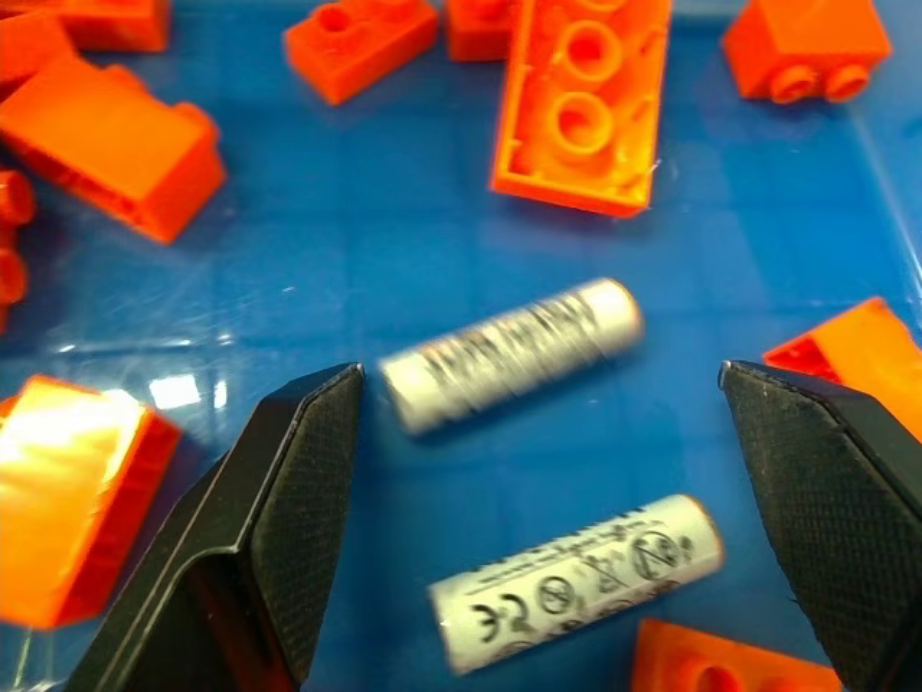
> Estimate depth: the battery at <507, 606>. I need it in inches. Just the number.
3
